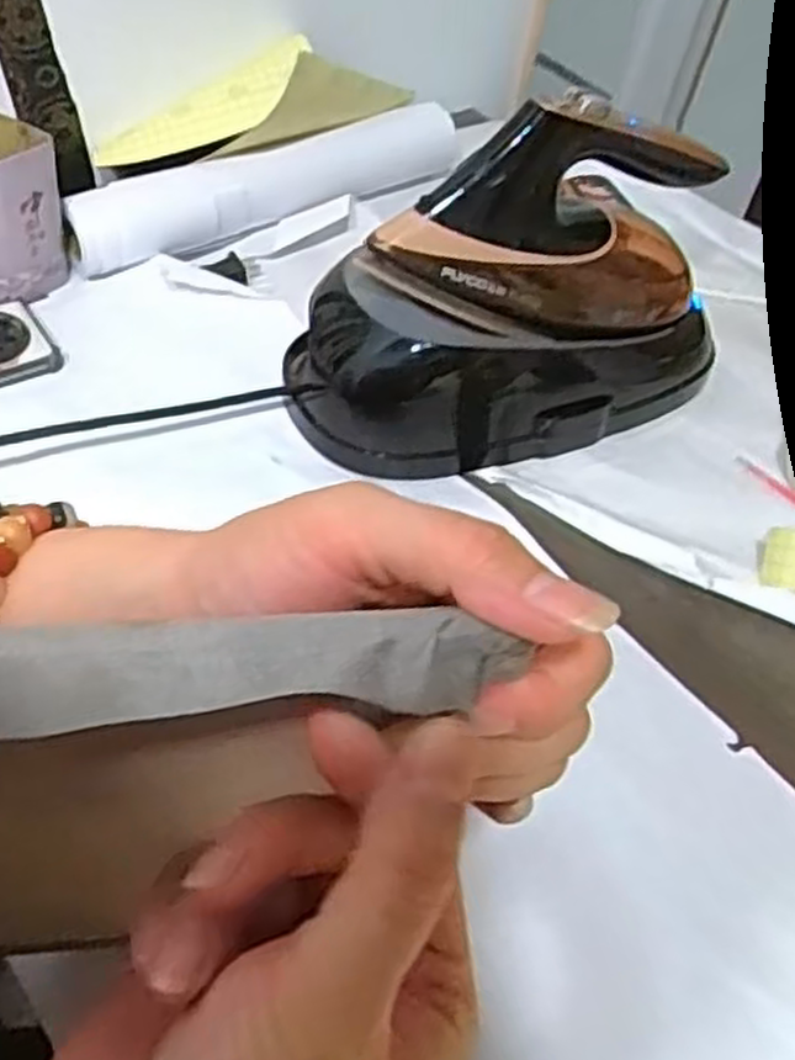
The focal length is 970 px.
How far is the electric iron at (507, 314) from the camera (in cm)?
60.4
